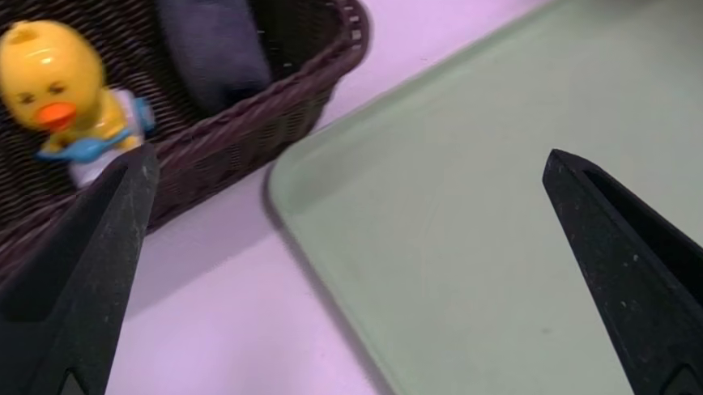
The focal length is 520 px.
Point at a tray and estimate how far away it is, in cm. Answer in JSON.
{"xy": [656, 75], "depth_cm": 35.5}
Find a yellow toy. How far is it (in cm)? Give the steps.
Position in the image: (59, 99)
Edges: (19, 22), (84, 139)
Span in pixels = √((84 - 19)² + (139 - 22)²) = 134 px
Actual span ≈ 7.2 cm
Depth = focal length × actual span / span in pixels = 520 × 7.2 / 134 = 27.9 cm
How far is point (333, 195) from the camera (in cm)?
34.7
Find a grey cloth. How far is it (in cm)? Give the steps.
Position in the image: (206, 19)
Edges: (166, 39), (250, 11)
Span in pixels = √((250 - 166)² + (39 - 11)²) = 89 px
Actual span ≈ 6.0 cm
Depth = focal length × actual span / span in pixels = 520 × 6.0 / 89 = 35.1 cm
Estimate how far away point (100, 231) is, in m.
0.091
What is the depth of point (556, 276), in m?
0.299
